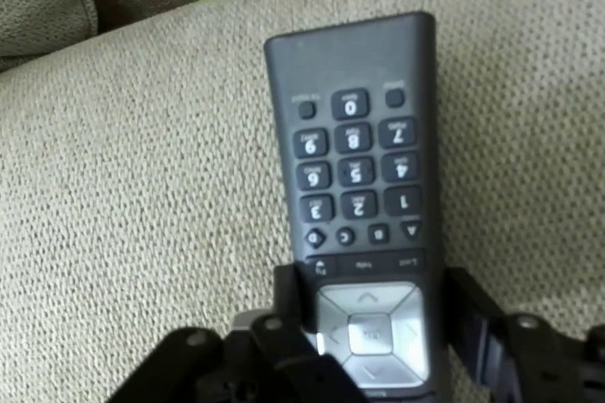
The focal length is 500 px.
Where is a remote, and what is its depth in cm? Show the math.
Position in the image: (352, 71)
Edge pixels: (290, 227), (439, 206)
Apparent size = √((439 − 290)² + (227 − 206)²) = 150 px
Physical size ≈ 4.4 cm
Distance from the camera = focal length × physical size ÷ apparent size = 500 × 4.4 ÷ 150 = 14.7 cm
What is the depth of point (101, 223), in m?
0.202
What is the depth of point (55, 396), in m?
0.215
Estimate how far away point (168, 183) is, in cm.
19.6
